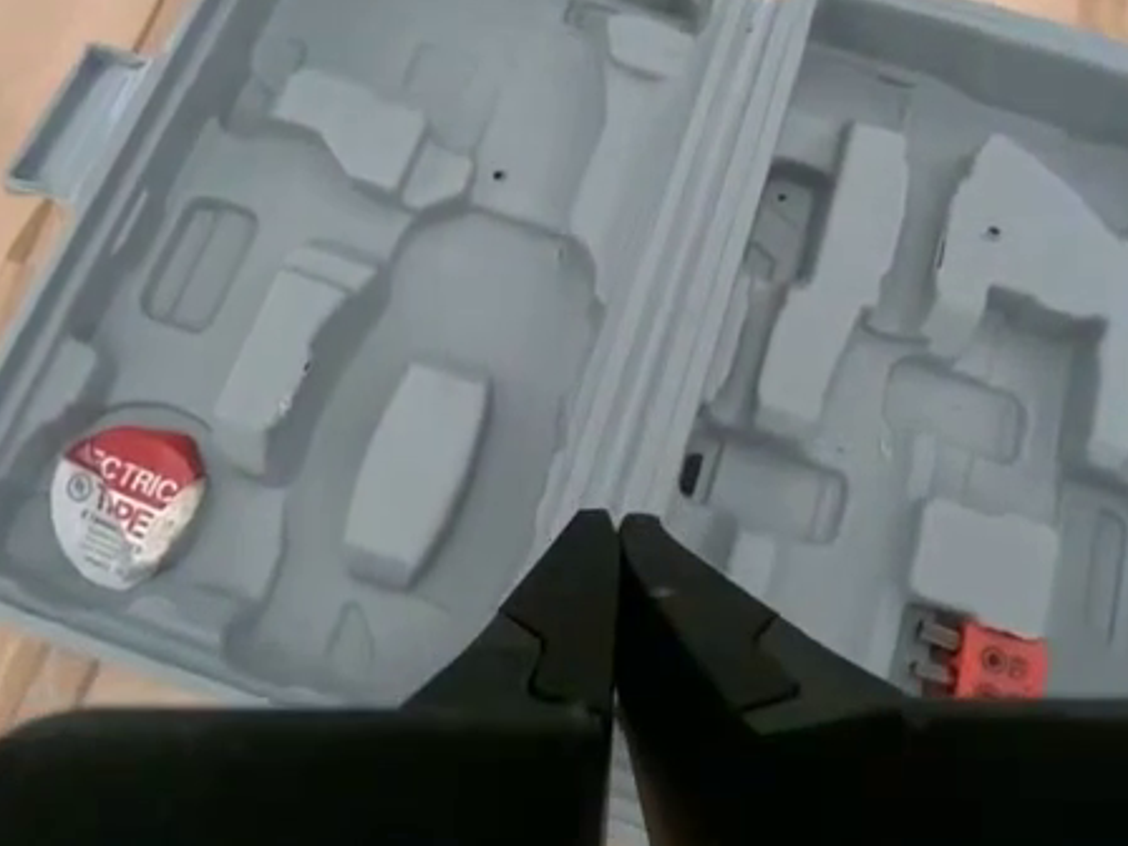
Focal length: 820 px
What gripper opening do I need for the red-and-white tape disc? approx. 32 mm
